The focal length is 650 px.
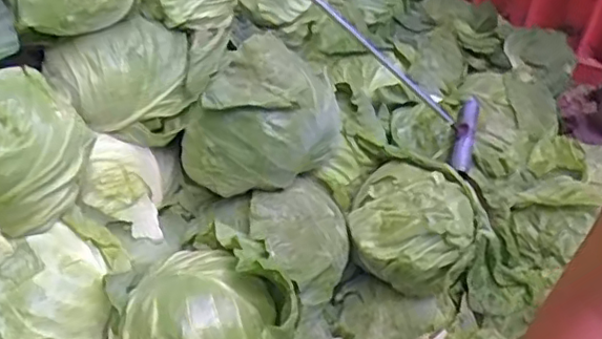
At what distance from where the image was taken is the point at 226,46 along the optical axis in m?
0.78

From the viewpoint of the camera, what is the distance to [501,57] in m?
1.18

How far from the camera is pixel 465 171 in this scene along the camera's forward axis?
840 mm

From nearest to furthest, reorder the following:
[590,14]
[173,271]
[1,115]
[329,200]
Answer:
[1,115], [173,271], [329,200], [590,14]

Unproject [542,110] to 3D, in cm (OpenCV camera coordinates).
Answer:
(41.8, -10.1, 113.4)

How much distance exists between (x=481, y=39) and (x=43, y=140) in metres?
0.85

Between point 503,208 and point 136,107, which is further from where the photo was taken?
point 503,208

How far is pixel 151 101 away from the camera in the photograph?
732 millimetres

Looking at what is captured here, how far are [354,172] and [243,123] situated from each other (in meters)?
0.21

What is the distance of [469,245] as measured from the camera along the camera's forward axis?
758 mm

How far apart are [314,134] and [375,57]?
0.893 feet

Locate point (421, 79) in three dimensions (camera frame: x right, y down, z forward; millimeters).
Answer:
(180, -134, 980)

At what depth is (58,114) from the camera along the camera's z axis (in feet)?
2.04

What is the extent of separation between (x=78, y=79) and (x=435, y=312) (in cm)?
50.4

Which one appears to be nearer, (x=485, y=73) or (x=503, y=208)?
(x=503, y=208)

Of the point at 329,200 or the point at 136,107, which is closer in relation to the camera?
the point at 136,107

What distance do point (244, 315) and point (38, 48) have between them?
0.35 m

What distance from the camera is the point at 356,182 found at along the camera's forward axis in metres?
0.86

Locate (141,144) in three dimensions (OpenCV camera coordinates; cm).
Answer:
(-18.4, -2.9, 75.3)

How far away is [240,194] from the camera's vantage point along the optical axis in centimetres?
76.8

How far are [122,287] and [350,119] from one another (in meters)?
0.36

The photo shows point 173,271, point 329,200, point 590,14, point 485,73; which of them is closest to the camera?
point 173,271

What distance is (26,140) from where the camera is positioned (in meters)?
0.59
